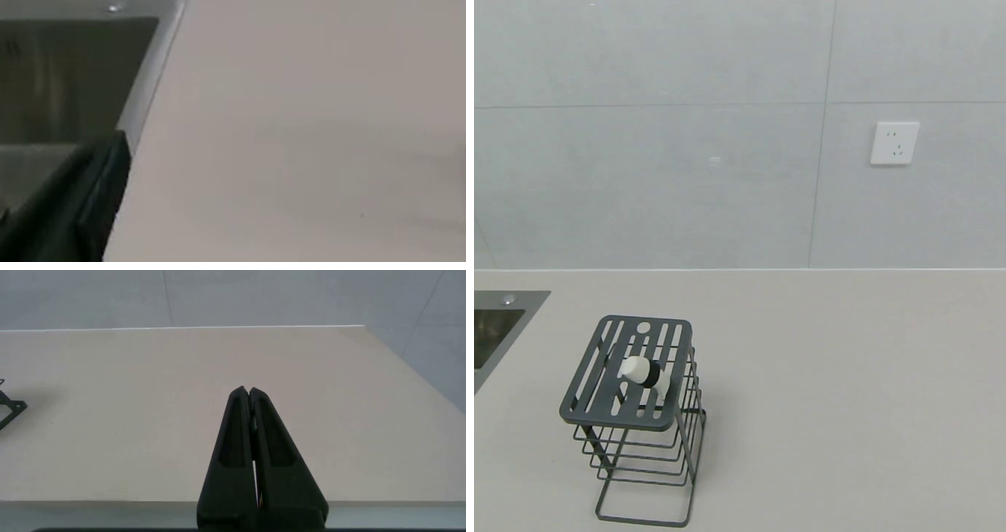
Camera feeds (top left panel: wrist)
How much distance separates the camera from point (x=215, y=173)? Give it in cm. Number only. 45.6
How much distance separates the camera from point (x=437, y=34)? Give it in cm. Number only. 60.0
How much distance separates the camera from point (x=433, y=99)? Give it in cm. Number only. 50.9
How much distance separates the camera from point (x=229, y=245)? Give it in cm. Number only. 39.7
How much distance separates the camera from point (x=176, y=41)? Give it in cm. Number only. 62.6
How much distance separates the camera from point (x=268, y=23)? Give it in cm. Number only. 63.9
